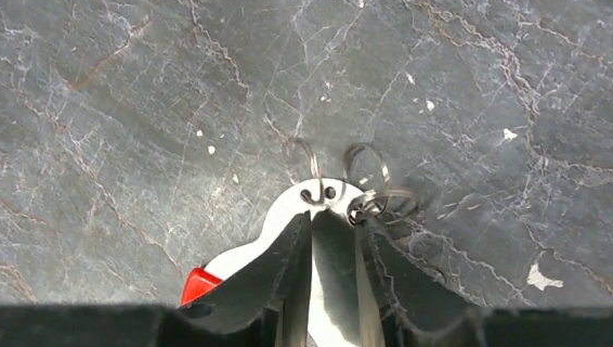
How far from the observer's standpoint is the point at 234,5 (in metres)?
0.163

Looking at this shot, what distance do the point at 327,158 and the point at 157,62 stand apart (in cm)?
7.2

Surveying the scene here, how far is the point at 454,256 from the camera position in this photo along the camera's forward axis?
14.8 centimetres

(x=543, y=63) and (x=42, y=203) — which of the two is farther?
(x=42, y=203)

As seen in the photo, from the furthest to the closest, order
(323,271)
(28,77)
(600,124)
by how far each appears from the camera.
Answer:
(28,77) → (323,271) → (600,124)

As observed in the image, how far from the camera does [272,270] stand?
98mm

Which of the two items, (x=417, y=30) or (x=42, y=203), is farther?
(x=42, y=203)

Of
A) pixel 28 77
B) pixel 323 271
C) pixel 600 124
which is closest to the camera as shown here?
pixel 600 124

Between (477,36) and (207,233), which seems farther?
(207,233)

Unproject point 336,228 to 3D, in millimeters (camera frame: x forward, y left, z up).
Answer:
(158, -10, -18)

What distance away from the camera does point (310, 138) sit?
15.9 centimetres

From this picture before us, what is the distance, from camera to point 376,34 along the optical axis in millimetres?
151

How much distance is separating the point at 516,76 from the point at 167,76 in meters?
0.119

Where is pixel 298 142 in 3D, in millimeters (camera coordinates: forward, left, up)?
(160, 2, 11)

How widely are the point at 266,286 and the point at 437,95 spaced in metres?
0.089

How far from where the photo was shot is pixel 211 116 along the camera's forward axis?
0.168m

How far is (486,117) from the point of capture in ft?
0.469

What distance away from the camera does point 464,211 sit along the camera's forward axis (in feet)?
0.481

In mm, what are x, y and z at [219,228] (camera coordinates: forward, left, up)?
(170, 31, -19)

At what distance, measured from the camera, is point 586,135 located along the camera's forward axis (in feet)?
0.445

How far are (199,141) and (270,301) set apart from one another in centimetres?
10.0

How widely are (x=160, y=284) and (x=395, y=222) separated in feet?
0.296

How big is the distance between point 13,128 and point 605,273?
21.9 centimetres
